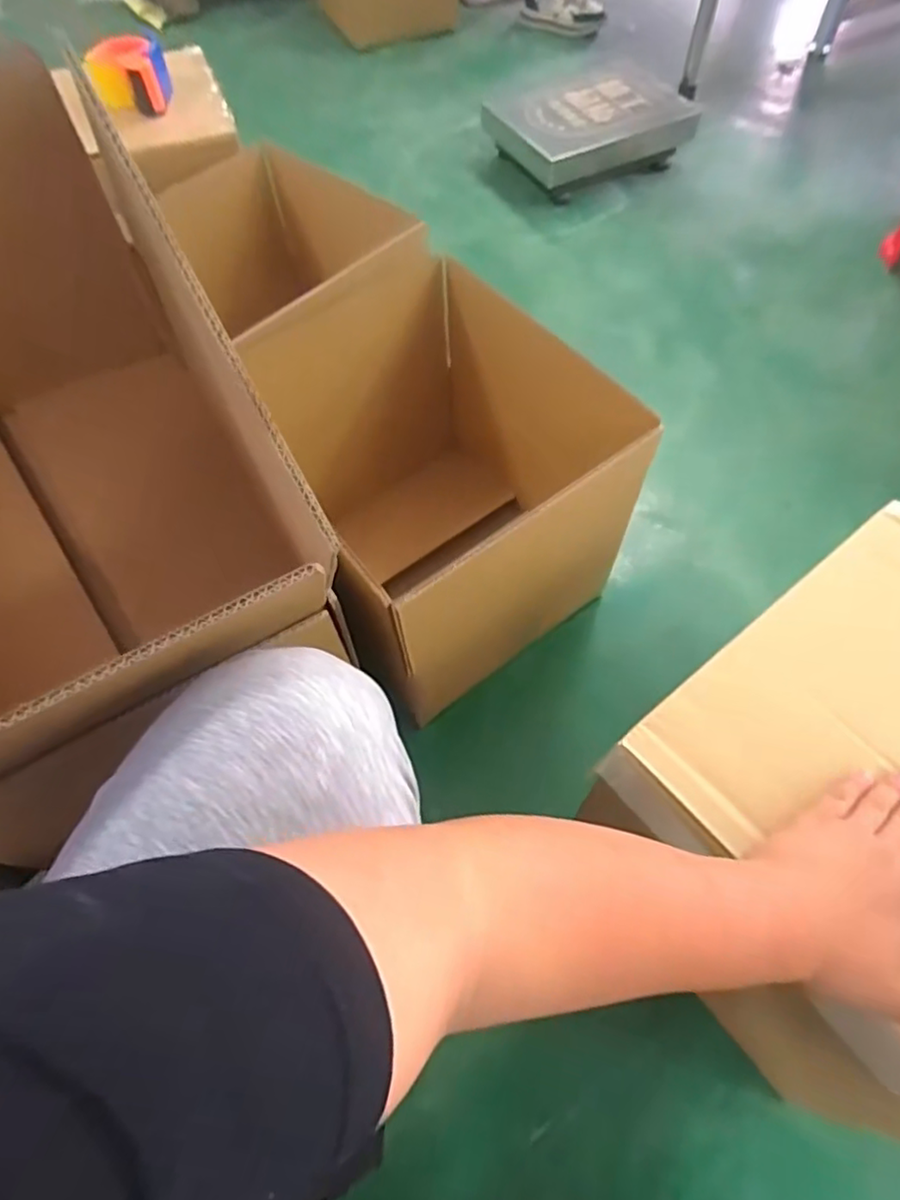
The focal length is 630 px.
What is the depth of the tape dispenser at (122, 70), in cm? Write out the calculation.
Endpoints: (85, 72), (169, 72)
Physical span ≈ 12.2 cm
Span in pixels = 169 - 85 = 84 px
Depth = focal length × physical span / span in pixels = 630 × 12.2 / 84 = 91.5 cm
